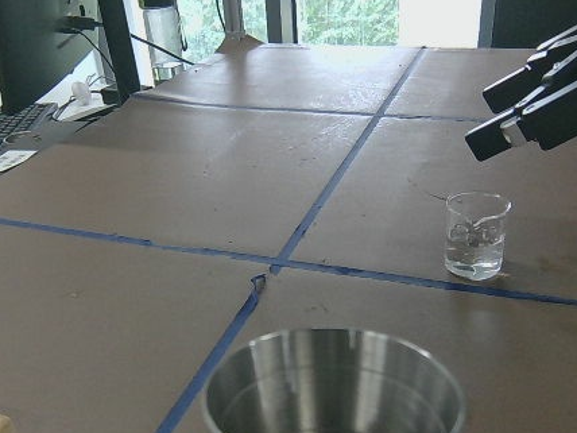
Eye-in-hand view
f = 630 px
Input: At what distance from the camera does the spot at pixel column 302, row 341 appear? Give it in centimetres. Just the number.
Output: 20.2
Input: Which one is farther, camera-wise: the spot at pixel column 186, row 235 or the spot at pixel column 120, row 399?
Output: spot at pixel column 186, row 235
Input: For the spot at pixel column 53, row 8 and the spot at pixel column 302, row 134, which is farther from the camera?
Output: spot at pixel column 53, row 8
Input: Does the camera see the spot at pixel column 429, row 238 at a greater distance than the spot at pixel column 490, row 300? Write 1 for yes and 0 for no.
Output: 1
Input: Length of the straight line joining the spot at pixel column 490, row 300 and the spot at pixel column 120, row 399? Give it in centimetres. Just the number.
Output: 28.4
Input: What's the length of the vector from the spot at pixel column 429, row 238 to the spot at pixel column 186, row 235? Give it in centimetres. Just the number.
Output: 22.9
